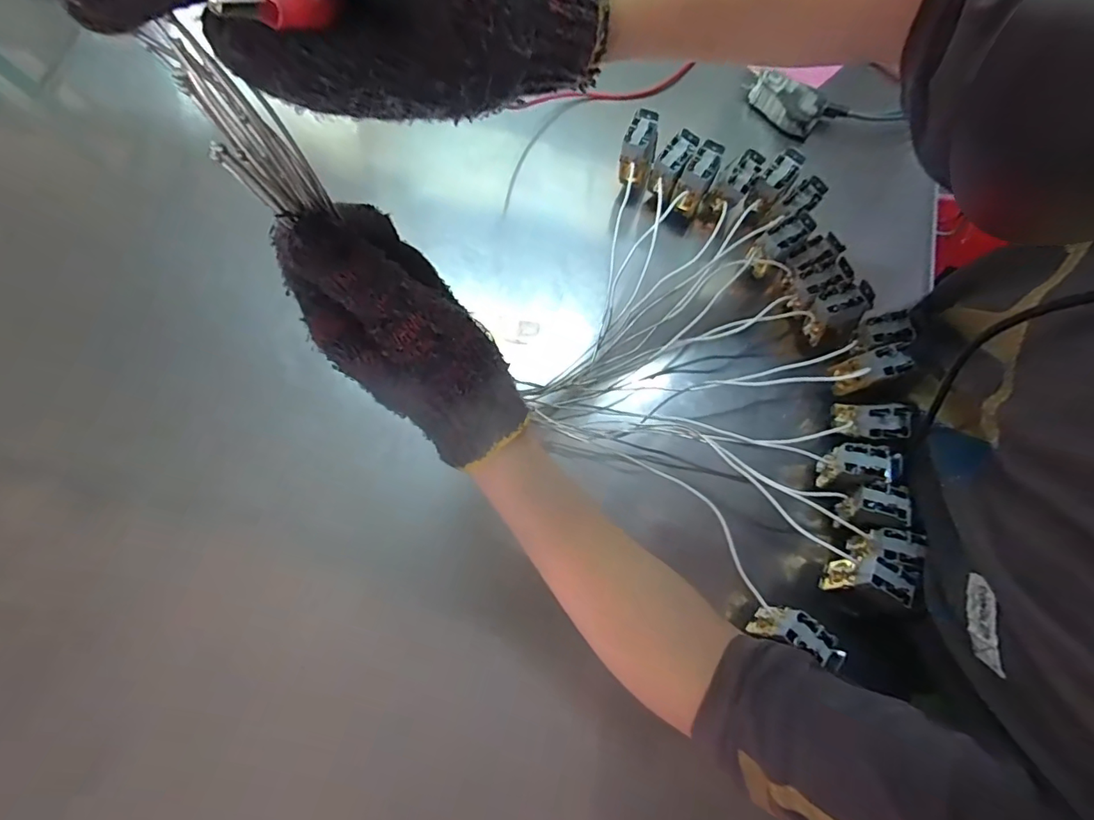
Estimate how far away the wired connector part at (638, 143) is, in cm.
44.6
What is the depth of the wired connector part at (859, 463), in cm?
36.9
